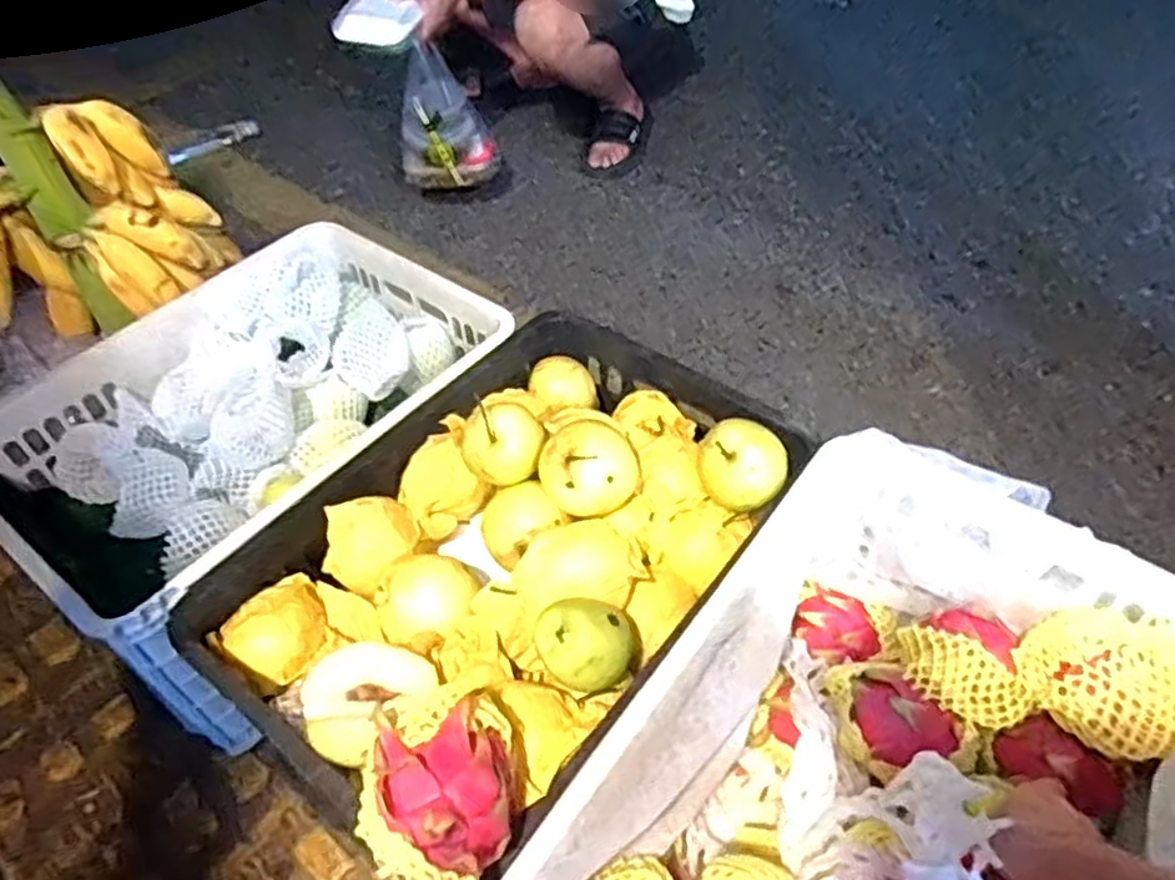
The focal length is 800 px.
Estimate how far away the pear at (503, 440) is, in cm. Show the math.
Opposite edges: (502, 402), (502, 487)
Real size ≈ 7.8 cm
Size in pixels = 487 − 402 = 85 px
Distance from the camera = focal length × real size ÷ size in pixels = 800 × 7.8 ÷ 85 = 73.4 cm
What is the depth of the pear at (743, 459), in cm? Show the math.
Opposite edges: (743, 418), (743, 512)
Real size ≈ 8.2 cm
Size in pixels = 512 − 418 = 94 px
Distance from the camera = focal length × real size ÷ size in pixels = 800 × 8.2 ÷ 94 = 69.8 cm
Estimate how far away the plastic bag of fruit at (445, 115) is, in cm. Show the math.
Opposite edges: (430, 42), (430, 190)
Real size ≈ 29.0 cm
Size in pixels = 190 − 42 = 148 px
Distance from the camera = focal length × real size ÷ size in pixels = 800 × 29.0 ÷ 148 = 156.8 cm
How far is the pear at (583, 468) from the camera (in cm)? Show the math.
Opposite edges: (538, 468), (641, 468)
Real size ≈ 8.9 cm
Size in pixels = 641 − 538 = 103 px
Distance from the camera = focal length × real size ÷ size in pixels = 800 × 8.9 ÷ 103 = 69.1 cm
